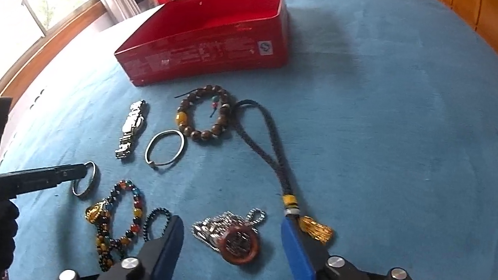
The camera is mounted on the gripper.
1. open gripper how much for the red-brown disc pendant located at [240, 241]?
Approx. 0.030 m.
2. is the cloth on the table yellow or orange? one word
Blue
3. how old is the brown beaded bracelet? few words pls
Can't tell from the photo.
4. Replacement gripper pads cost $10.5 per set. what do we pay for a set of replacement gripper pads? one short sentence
A set of replacement gripper pads costs $10.5.
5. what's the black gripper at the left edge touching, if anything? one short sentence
It's touching a silver-coloured ring-shaped band.
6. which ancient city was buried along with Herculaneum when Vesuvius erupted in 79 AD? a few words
The Roman city of Pompeii
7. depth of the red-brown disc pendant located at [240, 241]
Approx. 0.155 m.
